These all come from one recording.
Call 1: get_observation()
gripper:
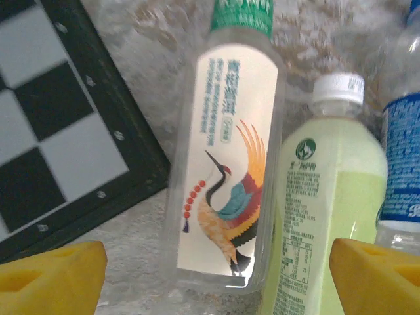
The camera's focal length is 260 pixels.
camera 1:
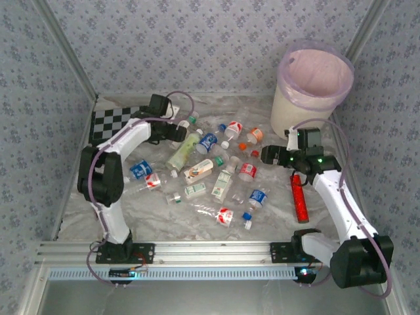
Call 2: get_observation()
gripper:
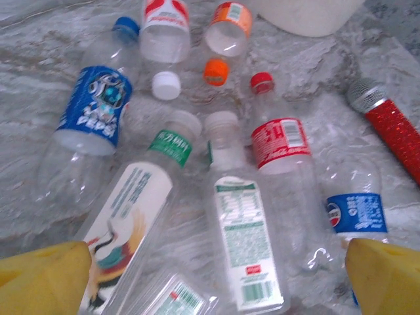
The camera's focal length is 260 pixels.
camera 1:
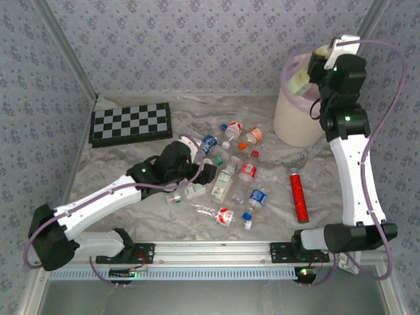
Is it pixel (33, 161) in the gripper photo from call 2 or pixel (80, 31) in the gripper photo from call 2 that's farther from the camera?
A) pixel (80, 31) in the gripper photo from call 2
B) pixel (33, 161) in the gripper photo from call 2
A
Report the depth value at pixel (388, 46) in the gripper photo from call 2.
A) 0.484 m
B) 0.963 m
A
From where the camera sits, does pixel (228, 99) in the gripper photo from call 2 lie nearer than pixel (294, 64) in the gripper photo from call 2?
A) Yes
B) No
A
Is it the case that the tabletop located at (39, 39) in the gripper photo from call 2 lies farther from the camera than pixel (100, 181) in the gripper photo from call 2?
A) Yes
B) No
A
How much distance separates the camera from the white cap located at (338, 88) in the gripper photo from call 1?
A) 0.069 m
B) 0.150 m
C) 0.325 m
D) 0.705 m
B
